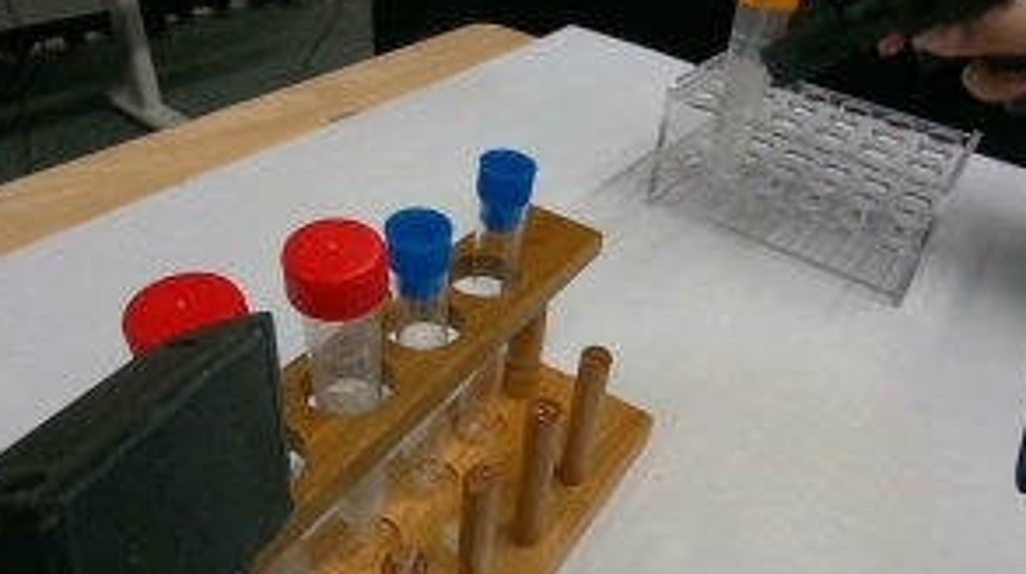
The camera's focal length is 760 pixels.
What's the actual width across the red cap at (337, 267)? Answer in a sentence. That'd be about 1.9 cm.
